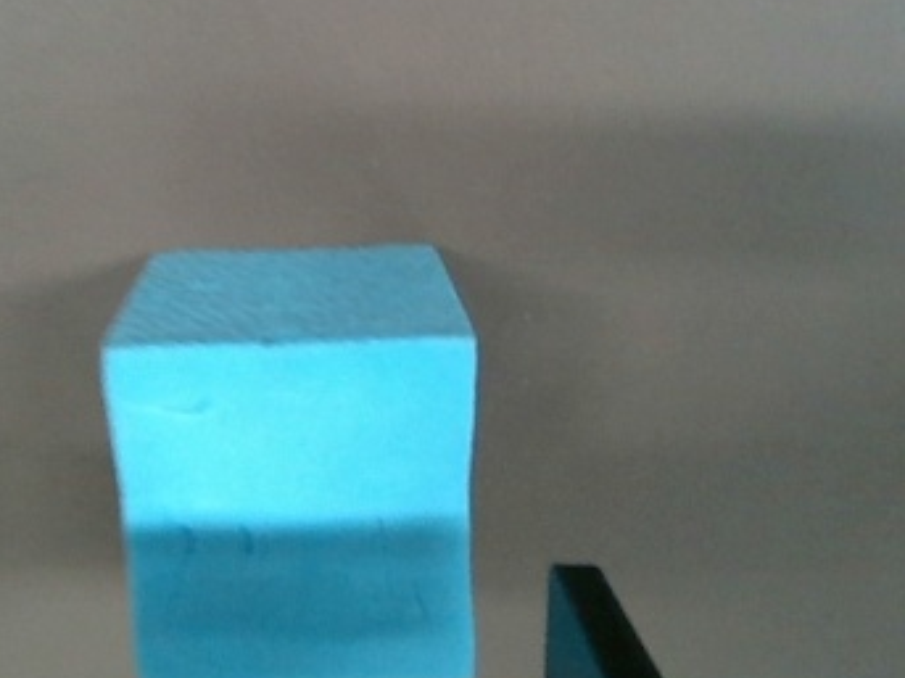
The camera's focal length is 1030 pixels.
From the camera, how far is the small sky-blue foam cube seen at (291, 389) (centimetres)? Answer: about 16.0 centimetres
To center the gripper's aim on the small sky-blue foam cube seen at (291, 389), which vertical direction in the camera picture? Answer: up
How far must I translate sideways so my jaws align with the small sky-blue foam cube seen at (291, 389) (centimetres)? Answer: right 0.6 centimetres
